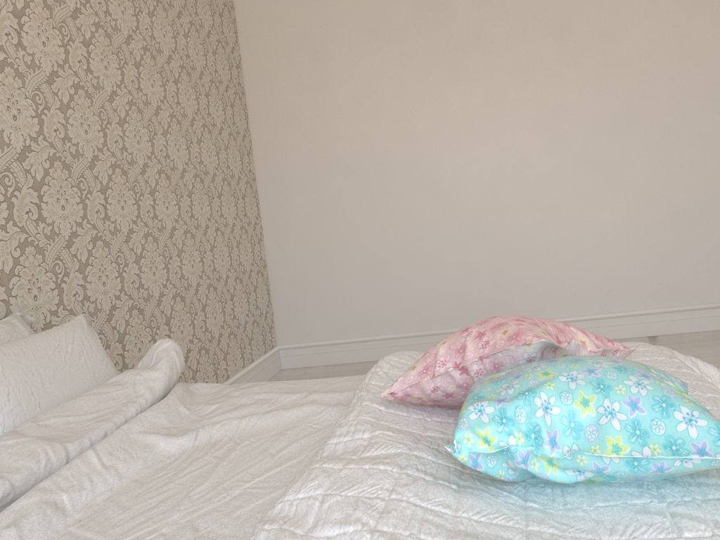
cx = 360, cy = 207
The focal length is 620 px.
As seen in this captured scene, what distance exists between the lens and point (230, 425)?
51.9 inches

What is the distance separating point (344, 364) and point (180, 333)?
1.42 metres

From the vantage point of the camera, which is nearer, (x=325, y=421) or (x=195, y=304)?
(x=325, y=421)

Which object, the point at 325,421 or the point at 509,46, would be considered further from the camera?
the point at 509,46

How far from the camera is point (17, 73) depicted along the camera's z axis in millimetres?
2016

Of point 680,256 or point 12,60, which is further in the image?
point 680,256

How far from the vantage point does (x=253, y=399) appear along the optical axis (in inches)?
59.6

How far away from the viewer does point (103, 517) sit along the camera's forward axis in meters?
0.96

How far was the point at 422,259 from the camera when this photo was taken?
394cm

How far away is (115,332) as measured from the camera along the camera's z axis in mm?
2357

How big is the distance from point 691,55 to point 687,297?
1427 millimetres

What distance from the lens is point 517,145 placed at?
3838mm

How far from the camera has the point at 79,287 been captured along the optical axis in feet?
7.15

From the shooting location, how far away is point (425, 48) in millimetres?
3945

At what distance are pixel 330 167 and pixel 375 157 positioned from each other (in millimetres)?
299

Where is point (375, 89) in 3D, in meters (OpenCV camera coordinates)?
(0.10, -0.76, 4.00)

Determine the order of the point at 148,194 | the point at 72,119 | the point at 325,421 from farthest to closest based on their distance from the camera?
the point at 148,194
the point at 72,119
the point at 325,421

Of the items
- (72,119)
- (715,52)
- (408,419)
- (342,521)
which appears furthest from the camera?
(715,52)

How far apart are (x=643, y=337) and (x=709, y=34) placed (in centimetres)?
182

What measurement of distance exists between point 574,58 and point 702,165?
973 mm

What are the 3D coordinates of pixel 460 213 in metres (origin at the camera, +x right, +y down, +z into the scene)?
(0.63, 0.04, 3.90)

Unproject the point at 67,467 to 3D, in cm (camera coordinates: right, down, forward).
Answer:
(-50, 45, 107)

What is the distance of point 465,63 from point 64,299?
2.73 metres
